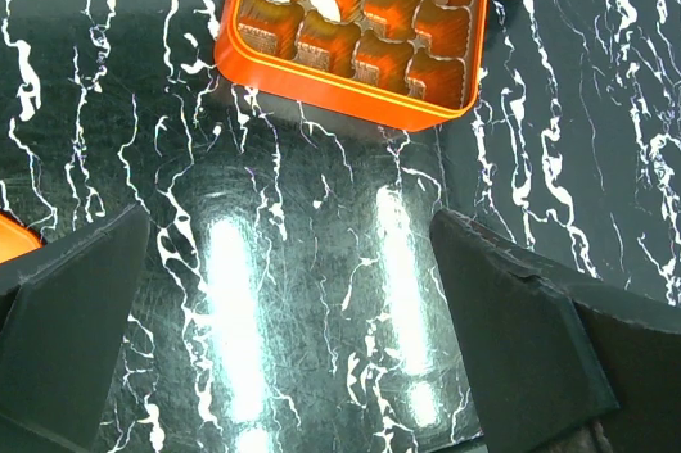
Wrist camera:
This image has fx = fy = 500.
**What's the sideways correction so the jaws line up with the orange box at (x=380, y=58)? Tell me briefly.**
From here, 6.5 cm to the right.

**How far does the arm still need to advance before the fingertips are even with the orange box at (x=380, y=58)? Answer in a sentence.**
I'd say 22.4 cm.

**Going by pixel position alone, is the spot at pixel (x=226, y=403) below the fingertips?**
Yes.

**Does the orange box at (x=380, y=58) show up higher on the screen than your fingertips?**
Yes.

